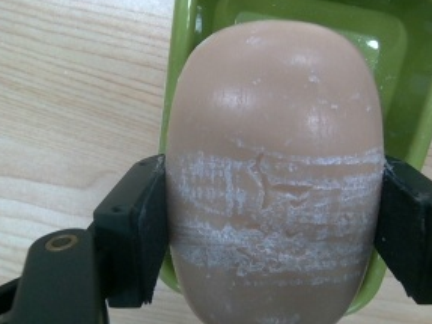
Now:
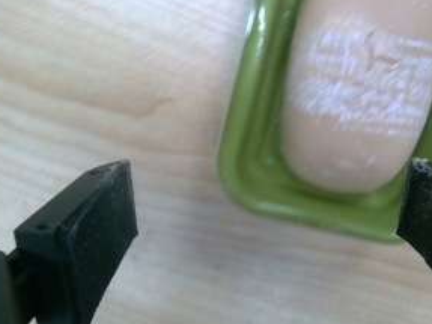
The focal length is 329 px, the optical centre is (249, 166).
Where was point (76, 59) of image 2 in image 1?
[13, 140]
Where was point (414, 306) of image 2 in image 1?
out of view
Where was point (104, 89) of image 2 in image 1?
[45, 167]
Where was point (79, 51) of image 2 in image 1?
[14, 133]
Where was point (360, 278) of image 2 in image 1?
out of view
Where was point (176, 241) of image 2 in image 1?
hidden
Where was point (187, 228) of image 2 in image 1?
hidden
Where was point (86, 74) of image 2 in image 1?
[25, 153]
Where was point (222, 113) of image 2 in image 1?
hidden
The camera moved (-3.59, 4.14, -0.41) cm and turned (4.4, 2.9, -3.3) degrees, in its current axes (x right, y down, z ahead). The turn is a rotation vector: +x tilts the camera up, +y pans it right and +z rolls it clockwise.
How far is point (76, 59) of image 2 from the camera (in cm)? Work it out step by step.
In image 1: (13, 140)
Lens distortion: small
Without the rotation = (13, 140) rotated by (-4.4, -2.9, 3.3) degrees = (-11, 150)
Parallax in y = 150 − 59 = 91 px
Pixels from centre = 150 − 166 = -16 px
Depth = (focal length × move down − pixels from centre × move ahead) / parallax = (329 × 4.14 − (-16) × (-0.41)) / 91 = (1362.06 − 6.56) / 91 = 1355.5 / 91 = 14.9 cm
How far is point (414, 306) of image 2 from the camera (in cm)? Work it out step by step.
In image 1: out of view, so can't triangulate
Depth by eye ≈ 18.0 cm
